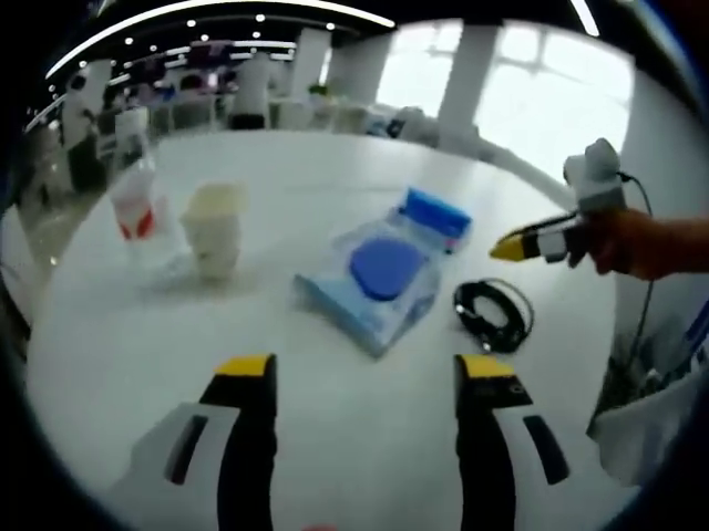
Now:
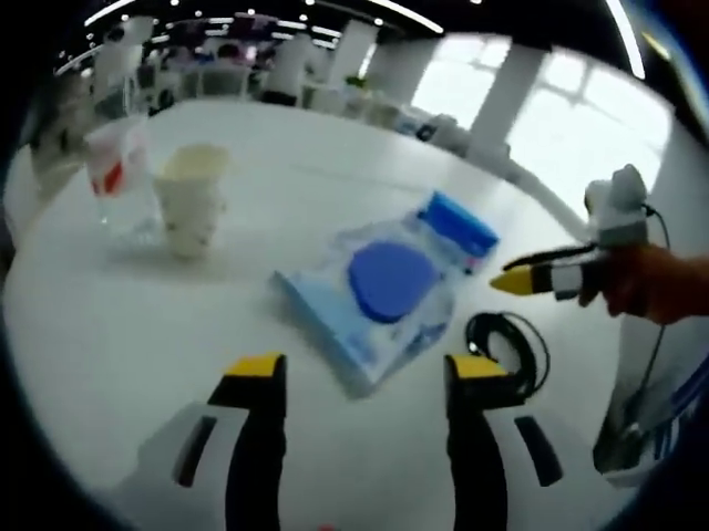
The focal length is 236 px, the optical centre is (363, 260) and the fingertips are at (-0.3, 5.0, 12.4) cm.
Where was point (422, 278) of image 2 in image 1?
[410, 262]
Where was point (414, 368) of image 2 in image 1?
[415, 332]
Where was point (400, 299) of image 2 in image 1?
[395, 281]
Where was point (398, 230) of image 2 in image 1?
[384, 227]
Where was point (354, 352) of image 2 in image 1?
[367, 324]
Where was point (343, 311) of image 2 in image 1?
[353, 296]
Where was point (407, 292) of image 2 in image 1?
[399, 275]
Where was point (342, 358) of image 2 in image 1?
[359, 330]
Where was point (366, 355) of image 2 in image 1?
[376, 326]
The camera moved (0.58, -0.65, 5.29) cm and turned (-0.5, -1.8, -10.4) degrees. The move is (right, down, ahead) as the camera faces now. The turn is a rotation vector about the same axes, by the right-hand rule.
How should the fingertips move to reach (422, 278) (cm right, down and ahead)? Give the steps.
In image 1: (410, 262)
Lens distortion: small
With the camera's turn undone = (410, 262) rotated by (0.5, 1.8, 10.4) degrees = (417, 269)
Shift in y = 269 - 278 = -9 px, too small to triangulate
Depth ≈ 22.9 cm
Right of the camera ≈ 5.9 cm
Down from the camera ≈ 1.8 cm
Offset = (right, down, depth) - fingertips = (5.9, 1.8, 22.9) - (-0.3, 5.0, 12.4) = (6.2, -3.2, 10.5) cm
Would closing now pinch that exact spot? no
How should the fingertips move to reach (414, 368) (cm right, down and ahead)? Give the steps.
In image 1: (415, 332)
Lens distortion: too large to triangulate
Depth ≈ 16.3 cm
Right of the camera ≈ 3.9 cm
Down from the camera ≈ 8.3 cm
Offset = (right, down, depth) - fingertips = (3.9, 8.3, 16.3) - (-0.3, 5.0, 12.4) = (4.2, 3.3, 3.9) cm
Would closing now pinch that exact spot? no
